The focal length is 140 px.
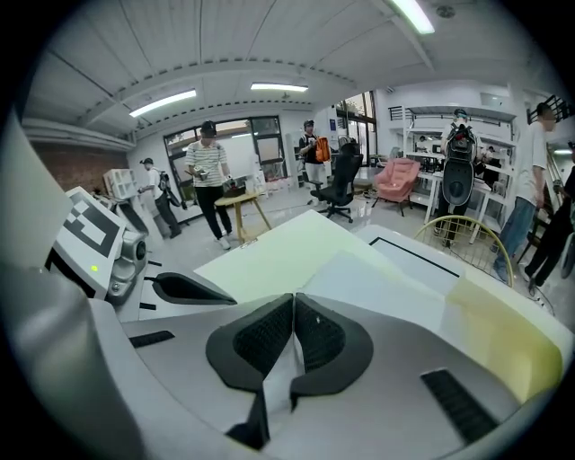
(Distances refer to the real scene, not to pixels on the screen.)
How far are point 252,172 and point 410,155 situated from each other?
403.5 centimetres

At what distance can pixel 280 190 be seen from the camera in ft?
13.025

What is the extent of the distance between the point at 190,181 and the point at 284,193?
2686mm

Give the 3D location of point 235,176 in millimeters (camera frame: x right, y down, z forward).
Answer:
(-1869, -1593, 3711)

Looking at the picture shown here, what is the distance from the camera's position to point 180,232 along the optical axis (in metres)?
2.553

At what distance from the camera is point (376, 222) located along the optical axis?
1.810 meters

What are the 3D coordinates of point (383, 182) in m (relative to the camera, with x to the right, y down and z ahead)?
(1.485, -0.818, 2.082)

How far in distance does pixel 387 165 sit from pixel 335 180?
1.466 metres

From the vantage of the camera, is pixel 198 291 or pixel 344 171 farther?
pixel 344 171

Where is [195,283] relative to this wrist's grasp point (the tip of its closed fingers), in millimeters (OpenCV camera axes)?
(-114, 11, 25)

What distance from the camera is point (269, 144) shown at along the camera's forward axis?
12.413 ft

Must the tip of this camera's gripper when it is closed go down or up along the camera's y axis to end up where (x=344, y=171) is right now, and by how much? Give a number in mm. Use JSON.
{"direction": "up", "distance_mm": 744}

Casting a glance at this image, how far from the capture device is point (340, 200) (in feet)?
5.513

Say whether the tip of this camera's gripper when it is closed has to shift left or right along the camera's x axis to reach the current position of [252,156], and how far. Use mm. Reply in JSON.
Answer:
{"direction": "left", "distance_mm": 1223}

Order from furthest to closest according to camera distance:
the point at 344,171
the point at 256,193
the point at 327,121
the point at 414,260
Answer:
the point at 327,121
the point at 344,171
the point at 256,193
the point at 414,260

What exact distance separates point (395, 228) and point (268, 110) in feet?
14.422

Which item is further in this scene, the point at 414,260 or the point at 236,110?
the point at 236,110

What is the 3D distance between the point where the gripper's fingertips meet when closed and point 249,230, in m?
1.617

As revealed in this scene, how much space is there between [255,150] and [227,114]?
4.285ft

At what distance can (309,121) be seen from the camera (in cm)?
199.3

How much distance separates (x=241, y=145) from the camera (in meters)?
3.443

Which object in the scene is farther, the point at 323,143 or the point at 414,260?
the point at 323,143

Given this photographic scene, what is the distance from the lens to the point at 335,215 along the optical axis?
7.119 ft

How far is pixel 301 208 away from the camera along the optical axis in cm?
264.7

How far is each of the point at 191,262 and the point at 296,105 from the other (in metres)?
4.813

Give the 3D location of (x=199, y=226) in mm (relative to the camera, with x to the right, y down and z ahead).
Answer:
(-2255, -61, 2686)

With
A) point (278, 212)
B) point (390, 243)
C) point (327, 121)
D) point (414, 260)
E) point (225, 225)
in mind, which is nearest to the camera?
point (414, 260)
